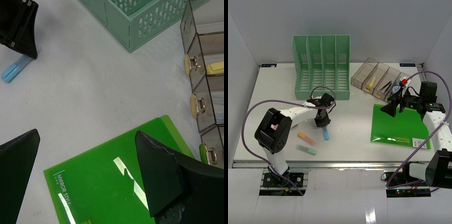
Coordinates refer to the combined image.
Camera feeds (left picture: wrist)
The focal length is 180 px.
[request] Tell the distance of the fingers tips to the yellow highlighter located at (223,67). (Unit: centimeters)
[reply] 31.0 centimeters from the fingertips.
